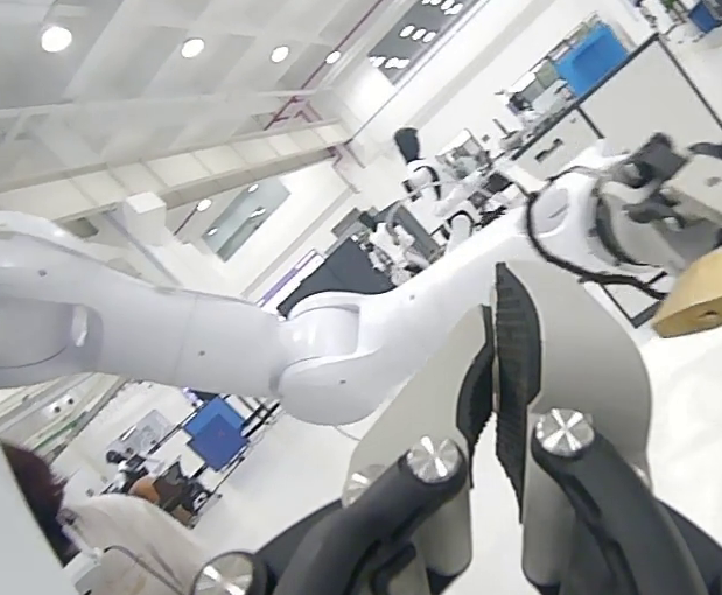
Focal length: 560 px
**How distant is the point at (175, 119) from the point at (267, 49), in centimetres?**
approx. 114.9 centimetres

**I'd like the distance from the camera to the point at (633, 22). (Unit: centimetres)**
approx. 522.0 centimetres

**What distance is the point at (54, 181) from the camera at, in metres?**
approx. 5.071 metres

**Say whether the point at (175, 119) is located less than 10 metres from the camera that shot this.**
yes

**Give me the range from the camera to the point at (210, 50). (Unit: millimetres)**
approx. 5238 millimetres

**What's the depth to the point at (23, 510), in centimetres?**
approx. 38.3 centimetres

